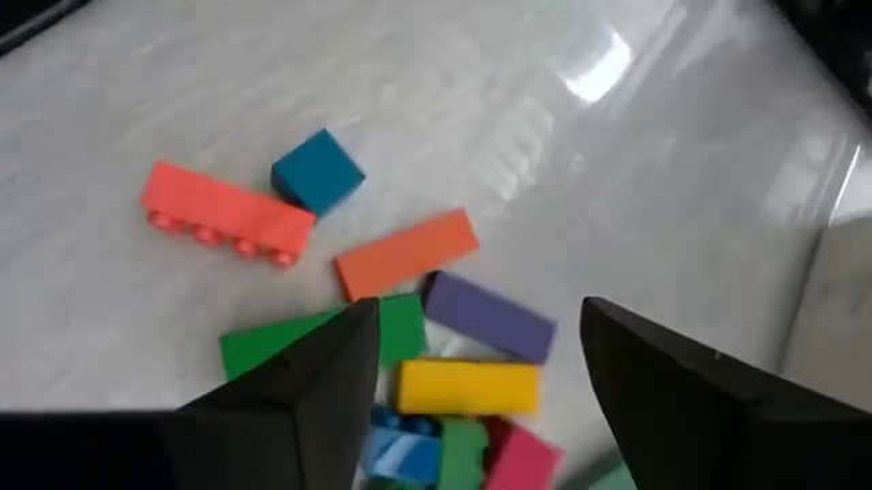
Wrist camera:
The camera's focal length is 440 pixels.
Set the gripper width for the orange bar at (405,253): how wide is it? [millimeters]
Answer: Somewhere near 24 millimeters.
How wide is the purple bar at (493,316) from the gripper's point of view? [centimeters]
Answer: Looks like 2.6 centimeters.
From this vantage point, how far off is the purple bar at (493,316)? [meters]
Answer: 0.230 meters.
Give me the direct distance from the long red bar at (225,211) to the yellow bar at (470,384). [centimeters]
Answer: 13.8 centimeters
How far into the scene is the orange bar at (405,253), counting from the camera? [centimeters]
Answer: It's about 21.8 centimeters away.
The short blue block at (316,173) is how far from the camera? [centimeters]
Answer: Approximately 19.4 centimeters.
